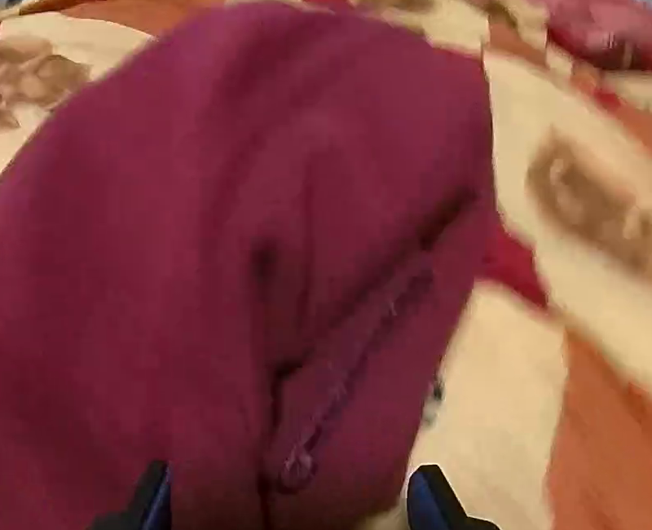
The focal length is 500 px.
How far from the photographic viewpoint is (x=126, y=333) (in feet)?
0.436

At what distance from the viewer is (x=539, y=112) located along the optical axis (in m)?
0.338

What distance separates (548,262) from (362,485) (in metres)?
0.131

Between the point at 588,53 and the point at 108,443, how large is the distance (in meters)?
0.710

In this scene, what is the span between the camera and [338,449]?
132mm

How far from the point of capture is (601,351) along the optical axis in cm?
18.1

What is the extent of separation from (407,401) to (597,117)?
32.1 cm

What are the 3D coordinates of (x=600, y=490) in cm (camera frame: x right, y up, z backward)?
(10.2, -7.7, -15.0)

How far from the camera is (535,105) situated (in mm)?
341

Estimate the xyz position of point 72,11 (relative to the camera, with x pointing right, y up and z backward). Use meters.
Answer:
(-0.261, 0.284, -0.440)

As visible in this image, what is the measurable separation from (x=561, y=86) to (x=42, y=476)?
421 mm

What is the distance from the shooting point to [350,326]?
0.149 metres

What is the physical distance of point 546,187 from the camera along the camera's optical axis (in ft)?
0.958

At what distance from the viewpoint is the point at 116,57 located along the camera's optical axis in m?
0.386

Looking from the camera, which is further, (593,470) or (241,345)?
(593,470)

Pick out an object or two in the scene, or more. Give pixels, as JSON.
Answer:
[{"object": "garment", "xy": [204, 253]}]

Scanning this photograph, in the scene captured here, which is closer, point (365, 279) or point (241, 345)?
point (241, 345)

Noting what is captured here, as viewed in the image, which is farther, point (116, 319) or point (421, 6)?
point (421, 6)
